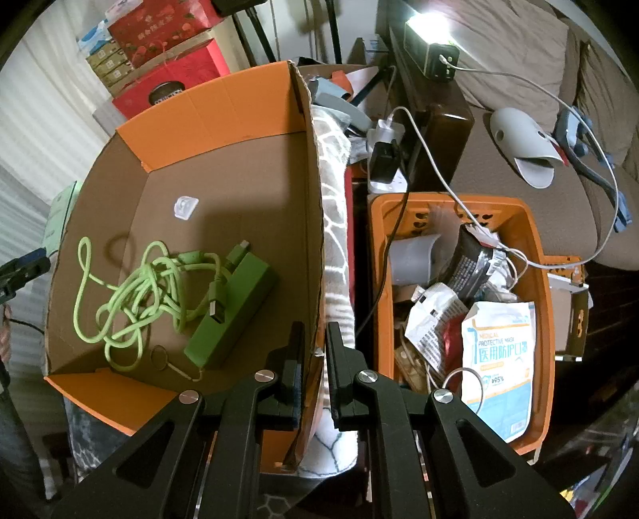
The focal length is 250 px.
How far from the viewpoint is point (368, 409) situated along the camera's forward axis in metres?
0.069

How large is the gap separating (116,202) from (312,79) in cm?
56.3

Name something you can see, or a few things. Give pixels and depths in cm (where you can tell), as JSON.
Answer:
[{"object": "orange plastic basket", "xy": [538, 288]}, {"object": "green power bank", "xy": [235, 304], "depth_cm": 17.1}, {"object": "medical mask packet", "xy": [499, 359], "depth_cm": 19.5}]

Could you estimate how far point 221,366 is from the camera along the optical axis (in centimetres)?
18.0

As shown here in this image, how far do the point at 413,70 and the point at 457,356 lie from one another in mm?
476

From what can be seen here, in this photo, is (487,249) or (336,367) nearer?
(336,367)

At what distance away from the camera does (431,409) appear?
0.203 ft

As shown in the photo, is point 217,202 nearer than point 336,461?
No

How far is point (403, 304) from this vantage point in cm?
26.4

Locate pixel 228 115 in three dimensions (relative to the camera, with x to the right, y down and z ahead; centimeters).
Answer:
(-9.6, -16.8, 22.8)

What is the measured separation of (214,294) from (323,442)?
0.454 ft

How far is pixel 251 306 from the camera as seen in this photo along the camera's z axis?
180 mm

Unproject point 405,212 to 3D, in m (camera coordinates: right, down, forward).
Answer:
(0.117, -0.068, 0.297)

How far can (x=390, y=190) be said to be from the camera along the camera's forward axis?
0.407 m

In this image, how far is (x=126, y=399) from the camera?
13.0 centimetres

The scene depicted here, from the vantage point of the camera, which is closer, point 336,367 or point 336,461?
point 336,367

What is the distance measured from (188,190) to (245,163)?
7.6cm

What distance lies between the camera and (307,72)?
1.757 ft
